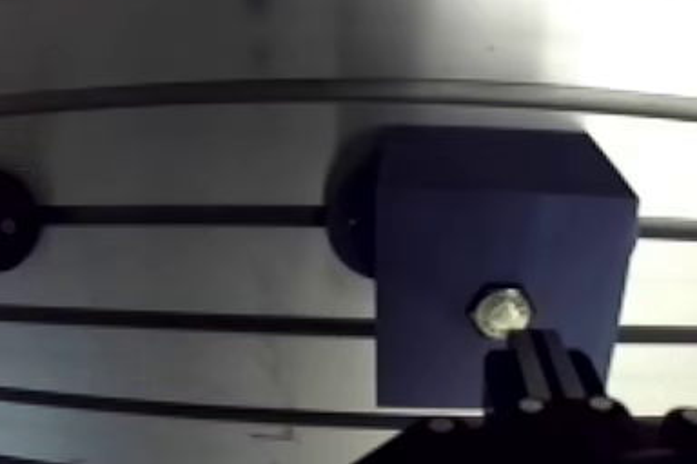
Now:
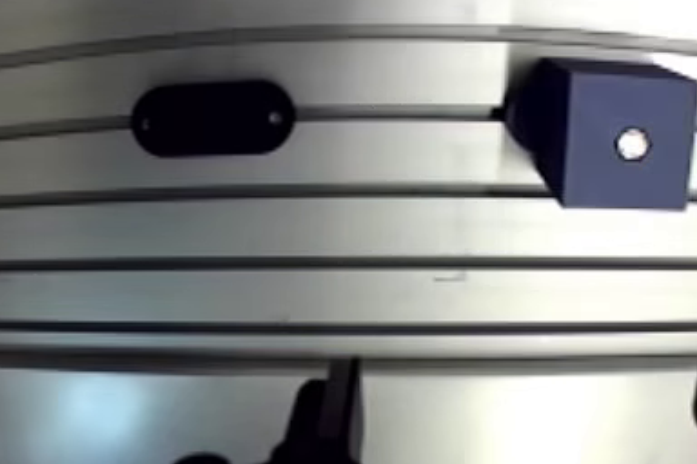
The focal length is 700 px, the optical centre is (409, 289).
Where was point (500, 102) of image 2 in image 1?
[319, 200]
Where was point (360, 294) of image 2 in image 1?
[159, 444]
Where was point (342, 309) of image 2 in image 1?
[141, 458]
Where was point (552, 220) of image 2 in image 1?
hidden
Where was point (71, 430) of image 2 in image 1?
out of view
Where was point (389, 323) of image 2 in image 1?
out of view
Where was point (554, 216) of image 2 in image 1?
hidden
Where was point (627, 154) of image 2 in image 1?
[488, 330]
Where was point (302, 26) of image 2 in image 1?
[35, 90]
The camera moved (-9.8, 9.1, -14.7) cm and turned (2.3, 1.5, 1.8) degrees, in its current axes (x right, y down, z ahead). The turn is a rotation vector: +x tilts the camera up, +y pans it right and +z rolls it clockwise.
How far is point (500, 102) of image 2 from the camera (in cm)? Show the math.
Match in image 1: (319, 200)
Lens distortion: too large to triangulate
Depth ≈ 41.2 cm
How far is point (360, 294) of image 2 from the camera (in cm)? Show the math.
Match in image 1: (159, 444)
Lens distortion: too large to triangulate
Depth ≈ 46.8 cm
